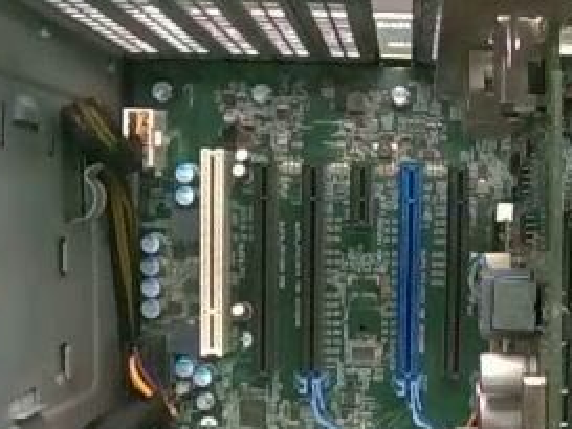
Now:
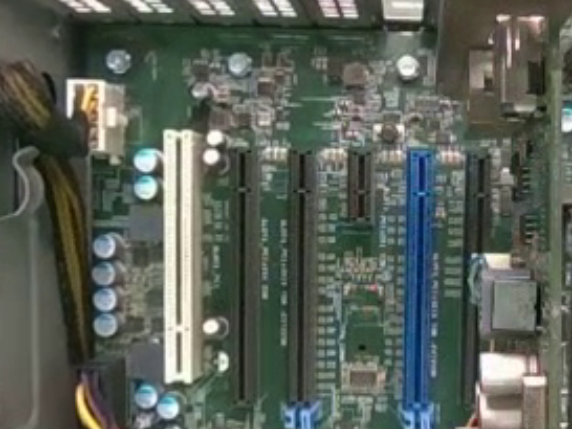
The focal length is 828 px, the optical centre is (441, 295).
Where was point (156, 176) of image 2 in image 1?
[193, 186]
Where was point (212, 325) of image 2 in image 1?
[239, 309]
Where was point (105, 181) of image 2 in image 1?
[150, 189]
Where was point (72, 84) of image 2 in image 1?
[127, 112]
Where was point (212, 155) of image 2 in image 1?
[239, 169]
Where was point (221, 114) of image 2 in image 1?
[246, 134]
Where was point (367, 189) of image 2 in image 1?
[367, 196]
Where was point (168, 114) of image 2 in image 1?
[202, 134]
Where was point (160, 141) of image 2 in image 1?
[197, 157]
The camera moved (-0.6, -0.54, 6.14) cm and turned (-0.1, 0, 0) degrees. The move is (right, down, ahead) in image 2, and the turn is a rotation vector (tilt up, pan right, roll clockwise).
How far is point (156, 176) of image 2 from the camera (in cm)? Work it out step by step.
Same point in image 1: (193, 186)
Lens distortion: small
With the camera's turn undone = (193, 186) rotated by (0.1, 0, 0) degrees = (193, 185)
Parallax in x = 193 - 156 = 37 px
Pixels from centre = 193 - 441 = -248 px
Depth = (focal length × move right - pixels from centre × move ahead) / parallax = (828 × (-0.6) - (-248) × 6.14) / 37 = (-496.8 - (-1522.72)) / 37 = 1025.92 / 37 = 27.7 cm
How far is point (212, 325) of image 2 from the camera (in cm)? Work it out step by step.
Same point in image 1: (239, 309)
Lens distortion: small
With the camera's turn undone = (239, 309) rotated by (0.1, 0, 0) degrees = (239, 308)
Parallax in x = 239 - 212 = 27 px
Pixels from centre = 239 - 441 = -202 px
Depth = (focal length × move right - pixels from centre × move ahead) / parallax = (828 × (-0.6) - (-202) × 6.14) / 27 = (-496.8 - (-1240.28)) / 27 = 743.48 / 27 = 27.5 cm
